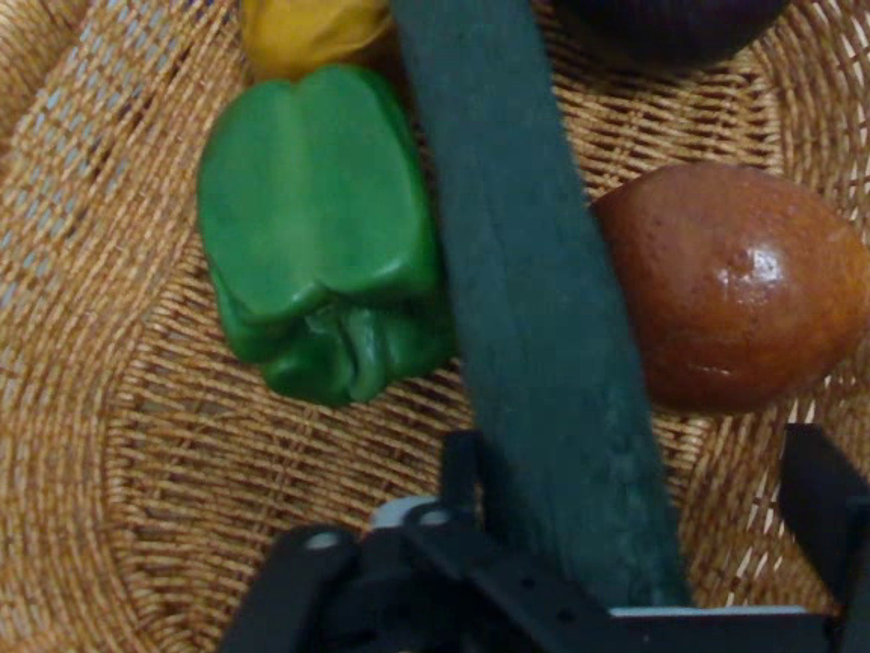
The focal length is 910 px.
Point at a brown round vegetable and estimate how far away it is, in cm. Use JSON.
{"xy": [731, 289], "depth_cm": 21.3}
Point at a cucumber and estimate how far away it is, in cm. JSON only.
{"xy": [529, 301], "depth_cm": 17.8}
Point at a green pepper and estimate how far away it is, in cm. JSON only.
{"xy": [319, 227], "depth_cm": 22.7}
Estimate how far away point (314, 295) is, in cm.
22.3
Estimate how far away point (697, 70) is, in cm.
29.0
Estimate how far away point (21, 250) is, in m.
0.268
